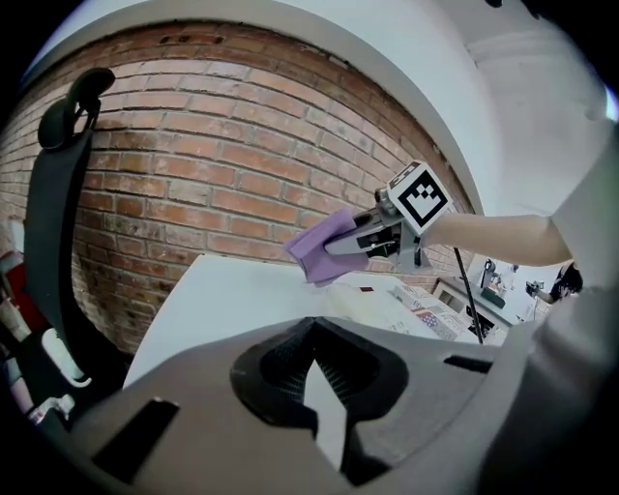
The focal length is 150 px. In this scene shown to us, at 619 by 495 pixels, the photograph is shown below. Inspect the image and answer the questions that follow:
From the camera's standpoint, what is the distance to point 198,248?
13.67 inches

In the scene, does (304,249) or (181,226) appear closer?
(304,249)

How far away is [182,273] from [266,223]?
0.298 m

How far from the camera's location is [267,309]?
25.6 centimetres

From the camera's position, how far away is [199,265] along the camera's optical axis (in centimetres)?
30.3

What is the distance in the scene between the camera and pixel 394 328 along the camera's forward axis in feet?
0.709

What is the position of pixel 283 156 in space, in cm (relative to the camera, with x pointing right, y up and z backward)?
(-7.2, 23.9, -34.7)

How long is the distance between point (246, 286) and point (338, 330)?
0.268 metres

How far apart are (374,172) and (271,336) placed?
0.551 m

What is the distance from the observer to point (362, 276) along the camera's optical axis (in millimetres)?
563

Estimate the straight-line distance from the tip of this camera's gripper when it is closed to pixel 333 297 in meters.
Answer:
0.116

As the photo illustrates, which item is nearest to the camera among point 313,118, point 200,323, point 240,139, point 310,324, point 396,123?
point 310,324

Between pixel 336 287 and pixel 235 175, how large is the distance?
0.350 meters

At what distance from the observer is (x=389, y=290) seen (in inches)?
19.32

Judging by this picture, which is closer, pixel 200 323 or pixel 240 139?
pixel 200 323

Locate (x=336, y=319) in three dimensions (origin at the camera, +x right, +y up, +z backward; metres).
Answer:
(0.019, -0.055, -0.101)

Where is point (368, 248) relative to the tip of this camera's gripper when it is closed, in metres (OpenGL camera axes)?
(0.077, 0.050, -0.096)

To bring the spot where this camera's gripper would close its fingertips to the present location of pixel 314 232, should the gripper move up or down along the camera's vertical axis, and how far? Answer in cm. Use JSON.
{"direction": "up", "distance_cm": 7.5}

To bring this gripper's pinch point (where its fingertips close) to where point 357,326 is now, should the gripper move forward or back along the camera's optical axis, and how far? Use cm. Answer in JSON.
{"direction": "back", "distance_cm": 2.0}

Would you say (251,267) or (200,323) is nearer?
(200,323)

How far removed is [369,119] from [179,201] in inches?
24.66

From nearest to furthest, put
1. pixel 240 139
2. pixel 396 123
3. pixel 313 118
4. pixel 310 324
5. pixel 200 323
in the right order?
pixel 310 324, pixel 200 323, pixel 240 139, pixel 313 118, pixel 396 123

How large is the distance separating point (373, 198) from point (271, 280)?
44.0 cm

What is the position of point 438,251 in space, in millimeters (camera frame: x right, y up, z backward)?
(896, -38, -837)

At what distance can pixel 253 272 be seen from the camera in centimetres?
36.2

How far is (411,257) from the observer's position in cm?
19.5

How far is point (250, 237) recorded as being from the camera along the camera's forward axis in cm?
39.1
